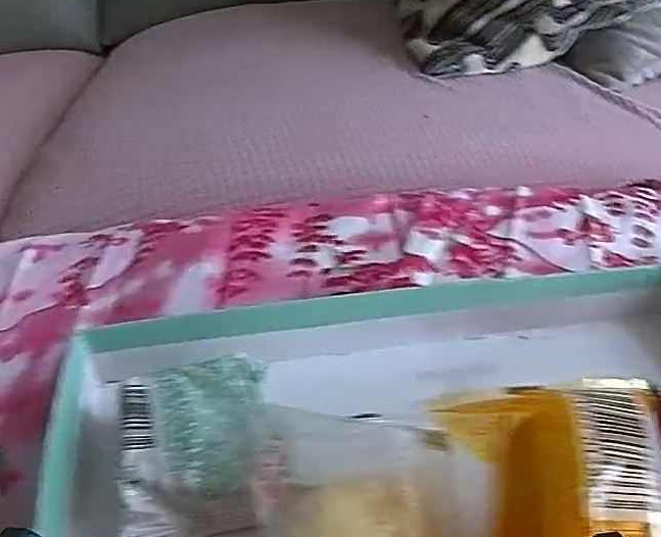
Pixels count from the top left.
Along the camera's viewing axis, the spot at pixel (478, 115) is 18.7 in out.
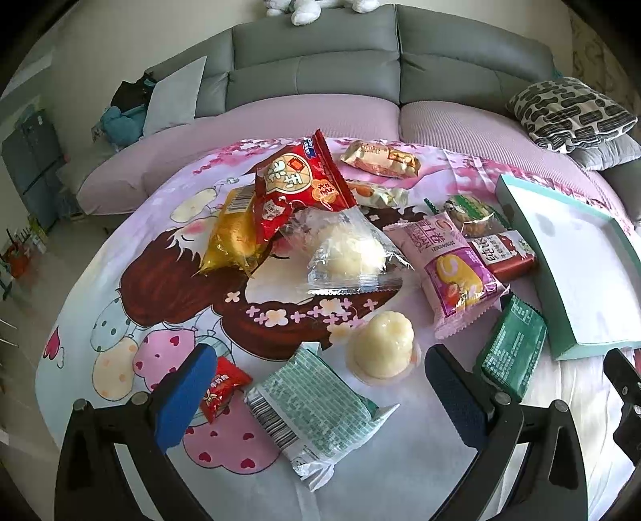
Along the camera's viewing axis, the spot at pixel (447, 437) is 4.4 in out.
